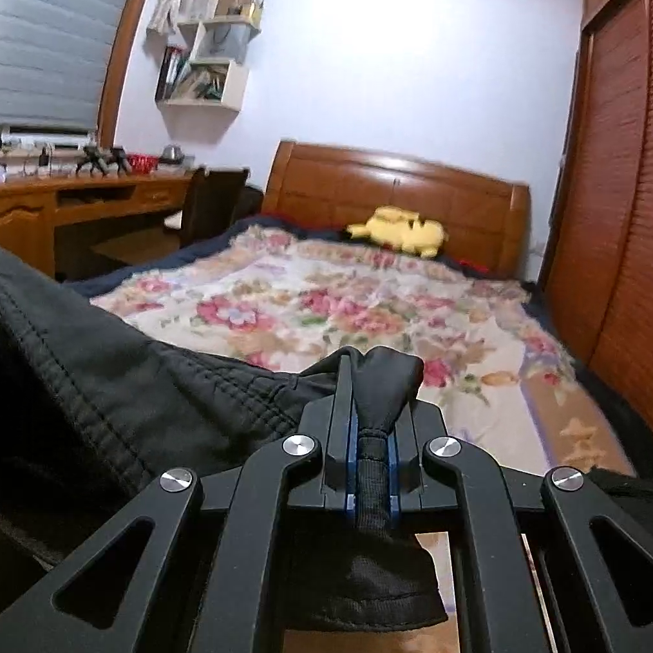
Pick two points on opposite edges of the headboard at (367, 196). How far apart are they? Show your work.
Real span ≈ 143.6 cm
Edges: (270, 173), (525, 233)
Apparent span = √((525 - 270)² + (233 - 173)²) = 262 px
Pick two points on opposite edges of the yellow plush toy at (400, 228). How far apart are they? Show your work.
Real span ≈ 37.7 cm
Edges: (367, 219), (443, 241)
Apparent span = √((443 - 367)² + (241 - 219)²) = 79 px
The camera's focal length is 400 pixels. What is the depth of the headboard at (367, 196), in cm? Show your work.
Depth = focal length · real span / apparent span = 400 · 143.6 / 262 = 219.2 cm
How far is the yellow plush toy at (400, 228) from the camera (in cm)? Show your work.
Depth = focal length · real span / apparent span = 400 · 37.7 / 79 = 190.9 cm
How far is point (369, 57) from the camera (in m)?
2.054
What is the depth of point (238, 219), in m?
1.952
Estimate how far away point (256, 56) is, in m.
2.141
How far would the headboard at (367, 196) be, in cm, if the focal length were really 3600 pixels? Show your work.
Depth = focal length · real span / apparent span = 3600 · 143.6 / 262 = 1973.1 cm
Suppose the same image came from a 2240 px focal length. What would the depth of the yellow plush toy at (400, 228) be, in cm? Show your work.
Depth = focal length · real span / apparent span = 2240 · 37.7 / 79 = 1069.0 cm
